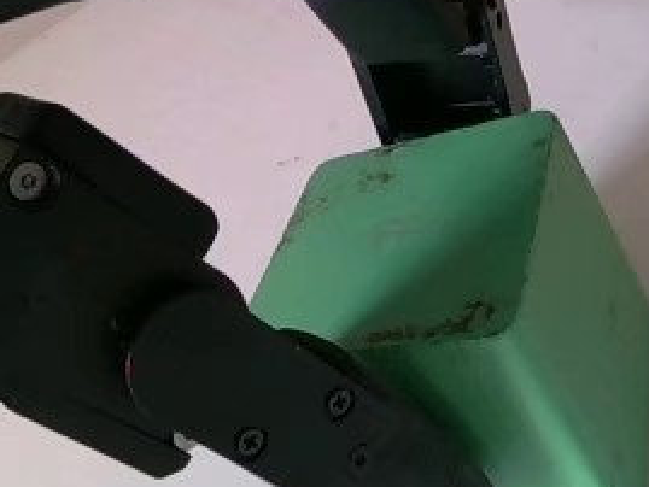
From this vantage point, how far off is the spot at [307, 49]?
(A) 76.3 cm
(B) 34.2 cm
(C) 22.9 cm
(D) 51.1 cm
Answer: (B) 34.2 cm
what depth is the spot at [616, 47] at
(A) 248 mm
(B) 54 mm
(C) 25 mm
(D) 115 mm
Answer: (A) 248 mm
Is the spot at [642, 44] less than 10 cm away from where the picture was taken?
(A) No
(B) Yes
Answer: (A) No
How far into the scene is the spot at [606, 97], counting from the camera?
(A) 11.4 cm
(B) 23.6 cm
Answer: (B) 23.6 cm
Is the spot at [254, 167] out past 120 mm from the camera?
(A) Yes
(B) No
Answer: (A) Yes
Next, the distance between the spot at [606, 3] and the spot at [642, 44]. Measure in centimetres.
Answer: 2.5 cm.
